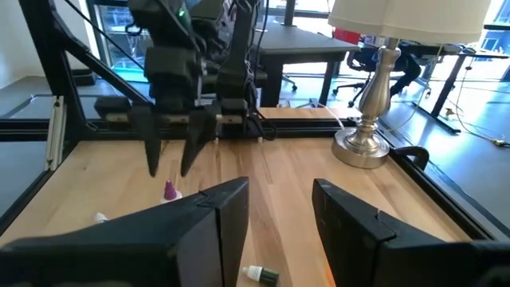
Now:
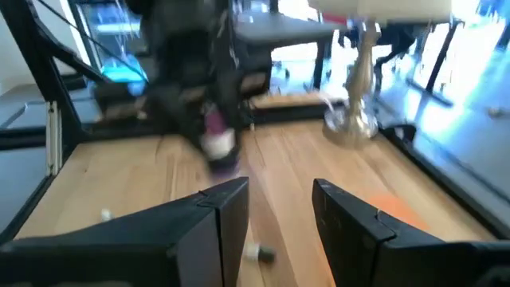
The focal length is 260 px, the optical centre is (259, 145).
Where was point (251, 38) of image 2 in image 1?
[264, 48]
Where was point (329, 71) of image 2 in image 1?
[336, 89]
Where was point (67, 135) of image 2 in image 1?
[70, 132]
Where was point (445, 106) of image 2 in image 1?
[451, 132]
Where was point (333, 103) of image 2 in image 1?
[343, 120]
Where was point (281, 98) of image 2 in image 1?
[291, 111]
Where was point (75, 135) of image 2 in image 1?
[78, 132]
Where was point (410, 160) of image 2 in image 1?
[418, 184]
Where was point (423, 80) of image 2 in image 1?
[429, 105]
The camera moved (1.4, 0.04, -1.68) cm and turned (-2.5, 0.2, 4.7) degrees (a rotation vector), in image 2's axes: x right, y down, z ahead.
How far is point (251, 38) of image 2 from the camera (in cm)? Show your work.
In image 1: (264, 48)
Lens distortion: small
With the camera's turn undone = (264, 48) rotated by (2.5, -0.2, -4.7) degrees = (255, 35)
Disparity in x = 255 - 251 = 4 px, too small to triangulate
Depth by eye: about 87.3 cm
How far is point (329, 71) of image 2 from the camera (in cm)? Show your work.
In image 1: (336, 89)
Lens distortion: small
With the camera's turn undone = (336, 89) rotated by (2.5, -0.2, -4.7) degrees = (330, 71)
Disparity in x = 330 - 329 = 1 px, too small to triangulate
Depth by eye: about 330.7 cm
